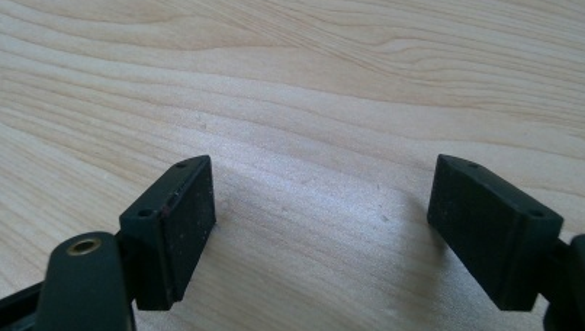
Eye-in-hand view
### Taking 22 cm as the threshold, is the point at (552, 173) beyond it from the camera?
No.

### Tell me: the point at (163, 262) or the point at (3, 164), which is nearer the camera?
The point at (163, 262).

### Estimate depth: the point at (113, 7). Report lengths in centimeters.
Around 15.5 cm.

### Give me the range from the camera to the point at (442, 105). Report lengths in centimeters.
Around 12.4 cm.

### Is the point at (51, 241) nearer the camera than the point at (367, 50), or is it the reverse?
The point at (51, 241).

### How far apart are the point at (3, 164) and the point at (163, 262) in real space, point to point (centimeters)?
Around 9.6 cm.

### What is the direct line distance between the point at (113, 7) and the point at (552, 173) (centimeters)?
Around 20.3 cm.

